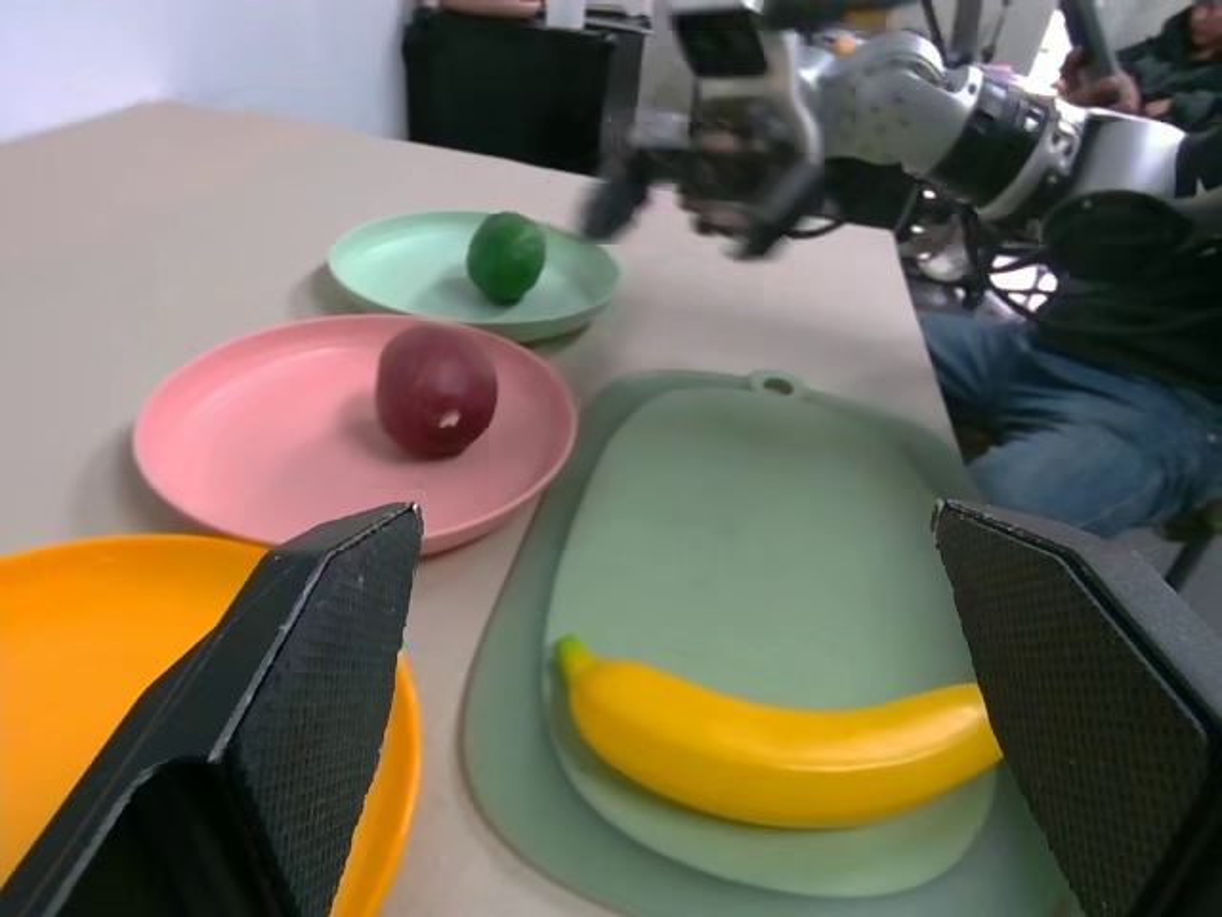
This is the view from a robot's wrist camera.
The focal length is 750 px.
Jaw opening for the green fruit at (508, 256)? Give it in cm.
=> 5.0
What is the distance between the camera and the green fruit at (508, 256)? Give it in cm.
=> 49.0
